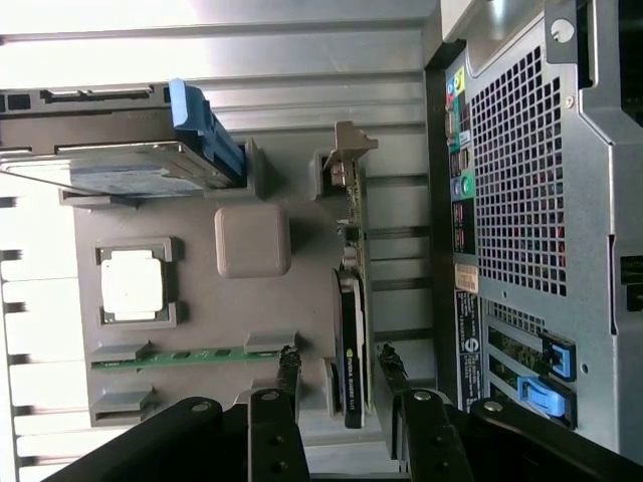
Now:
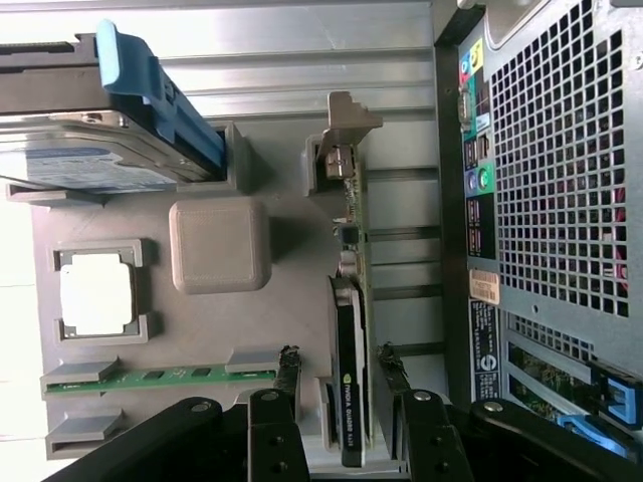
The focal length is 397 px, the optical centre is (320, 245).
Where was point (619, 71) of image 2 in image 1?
[558, 108]
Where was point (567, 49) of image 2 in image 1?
[524, 85]
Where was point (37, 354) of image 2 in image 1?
[79, 338]
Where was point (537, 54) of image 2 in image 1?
[504, 86]
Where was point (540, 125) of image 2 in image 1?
[507, 143]
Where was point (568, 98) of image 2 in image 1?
[526, 124]
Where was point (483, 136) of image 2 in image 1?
[465, 149]
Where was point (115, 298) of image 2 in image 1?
[148, 288]
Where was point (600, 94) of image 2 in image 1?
[547, 124]
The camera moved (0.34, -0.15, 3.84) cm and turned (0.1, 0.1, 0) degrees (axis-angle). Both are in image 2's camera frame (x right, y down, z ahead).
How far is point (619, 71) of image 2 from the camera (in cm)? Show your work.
Match in image 1: (558, 108)
Lens distortion: small
Without the rotation = (558, 108) rotated by (-0.1, -0.1, 0) degrees = (557, 109)
Parallax in x = 557 − 619 = -62 px
Pixels from centre = 557 − 320 = 237 px
Depth = (focal length × move right − pixels from centre × move ahead) / parallax = (397 × 0.34 − 237 × 3.84) / (-62) = (134.98 − 910.08) / (-62) = -775.1 / (-62) = 12.5 cm
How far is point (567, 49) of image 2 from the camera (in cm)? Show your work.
Match in image 1: (524, 85)
Lens distortion: small
Without the rotation = (524, 85) rotated by (-0.1, -0.1, 0) degrees = (523, 86)
Parallax in x = 523 − 567 = -44 px
Pixels from centre = 523 − 320 = 203 px
Depth = (focal length × move right − pixels from centre × move ahead) / parallax = (397 × 0.34 − 203 × 3.84) / (-44) = (134.98 − 779.52) / (-44) = -644.54 / (-44) = 14.6 cm
